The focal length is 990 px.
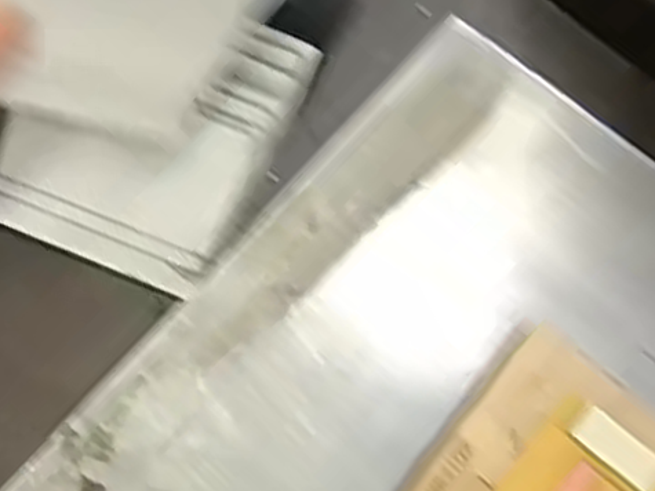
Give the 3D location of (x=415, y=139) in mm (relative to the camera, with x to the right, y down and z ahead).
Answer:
(39, -50, 479)

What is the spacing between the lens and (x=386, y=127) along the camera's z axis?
47.7 centimetres

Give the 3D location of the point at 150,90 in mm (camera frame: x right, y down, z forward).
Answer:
(-71, -62, 389)

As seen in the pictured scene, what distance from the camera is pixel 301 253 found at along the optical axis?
0.452 m

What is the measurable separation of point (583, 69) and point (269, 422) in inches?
11.05

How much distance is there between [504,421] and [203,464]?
12.1 cm

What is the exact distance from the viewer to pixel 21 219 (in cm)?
44.6

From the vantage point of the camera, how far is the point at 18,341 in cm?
43.9

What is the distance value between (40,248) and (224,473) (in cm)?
13.5

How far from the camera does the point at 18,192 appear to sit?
0.444 meters

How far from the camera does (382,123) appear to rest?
476 millimetres

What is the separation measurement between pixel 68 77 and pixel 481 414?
212mm

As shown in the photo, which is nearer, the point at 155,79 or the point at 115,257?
the point at 155,79

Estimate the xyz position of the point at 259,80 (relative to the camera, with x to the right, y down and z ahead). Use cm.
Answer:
(-3.1, -7.3, 43.7)

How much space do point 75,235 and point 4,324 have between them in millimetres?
52

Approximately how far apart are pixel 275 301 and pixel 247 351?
0.99 inches

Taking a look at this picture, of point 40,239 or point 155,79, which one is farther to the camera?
point 40,239

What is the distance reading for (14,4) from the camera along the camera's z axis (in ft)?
1.101

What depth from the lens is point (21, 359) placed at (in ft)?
1.434

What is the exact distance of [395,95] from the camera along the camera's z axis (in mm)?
482
